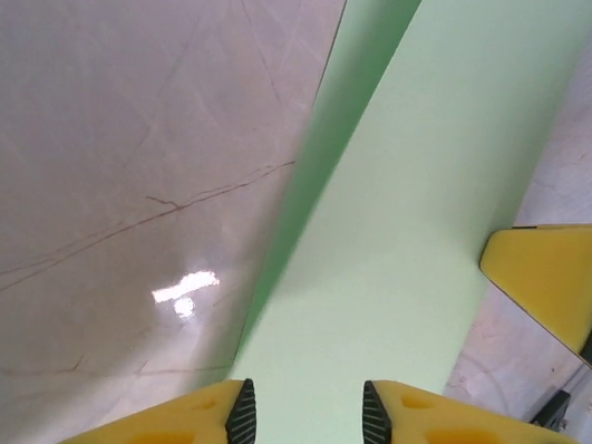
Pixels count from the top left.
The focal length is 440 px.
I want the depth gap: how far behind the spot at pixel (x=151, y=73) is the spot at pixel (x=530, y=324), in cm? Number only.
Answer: 21.4
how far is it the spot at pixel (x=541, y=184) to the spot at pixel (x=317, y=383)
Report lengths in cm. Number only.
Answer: 17.0
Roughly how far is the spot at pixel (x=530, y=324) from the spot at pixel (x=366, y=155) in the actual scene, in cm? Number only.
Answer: 24.1
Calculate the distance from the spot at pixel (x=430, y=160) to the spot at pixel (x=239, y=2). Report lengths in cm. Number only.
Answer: 8.2
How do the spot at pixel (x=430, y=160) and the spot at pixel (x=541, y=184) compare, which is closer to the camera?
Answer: spot at pixel (x=430, y=160)
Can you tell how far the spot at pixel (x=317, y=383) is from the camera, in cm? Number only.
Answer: 14.1
